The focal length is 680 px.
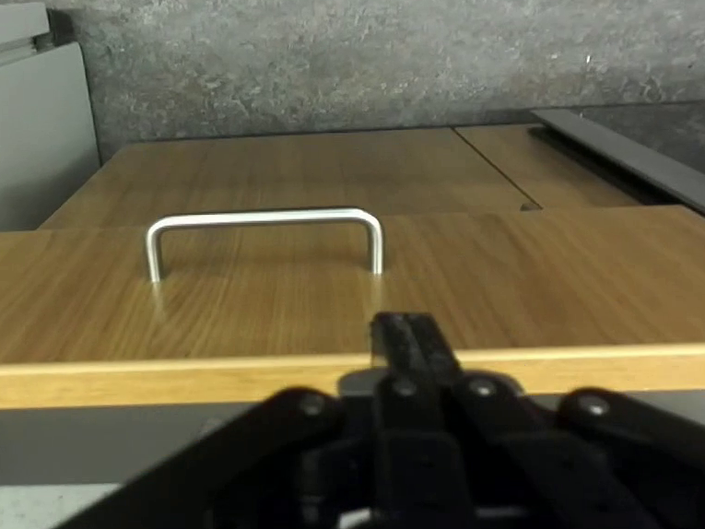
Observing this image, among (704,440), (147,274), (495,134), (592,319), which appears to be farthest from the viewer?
(495,134)

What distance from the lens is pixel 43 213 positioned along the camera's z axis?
0.800 metres

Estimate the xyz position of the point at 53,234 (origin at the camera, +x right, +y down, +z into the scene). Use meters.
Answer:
(-0.160, -0.016, 0.348)

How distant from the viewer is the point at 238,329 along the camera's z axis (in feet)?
0.824

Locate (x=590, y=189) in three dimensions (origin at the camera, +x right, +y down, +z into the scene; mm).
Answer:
(219, -70, 659)

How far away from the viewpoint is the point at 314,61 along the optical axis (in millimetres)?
1003

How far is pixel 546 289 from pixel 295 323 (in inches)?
4.13

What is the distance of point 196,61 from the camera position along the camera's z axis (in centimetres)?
98.7

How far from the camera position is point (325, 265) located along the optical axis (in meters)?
0.307

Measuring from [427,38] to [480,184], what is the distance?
41.3cm

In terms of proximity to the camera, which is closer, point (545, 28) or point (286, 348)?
point (286, 348)

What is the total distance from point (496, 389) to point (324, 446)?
0.115 feet

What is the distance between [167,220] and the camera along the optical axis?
292mm

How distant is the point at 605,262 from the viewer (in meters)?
0.313

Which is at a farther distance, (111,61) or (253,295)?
(111,61)

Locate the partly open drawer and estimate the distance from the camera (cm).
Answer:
(201, 316), 26.0 cm

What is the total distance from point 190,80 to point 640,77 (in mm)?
666

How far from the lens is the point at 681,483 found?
4.38 inches
